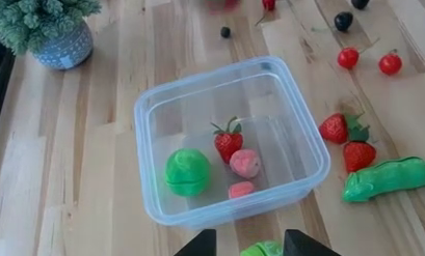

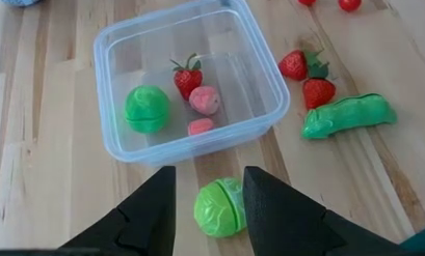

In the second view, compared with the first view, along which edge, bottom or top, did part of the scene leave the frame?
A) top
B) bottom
A) top
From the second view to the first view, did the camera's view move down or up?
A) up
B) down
A) up
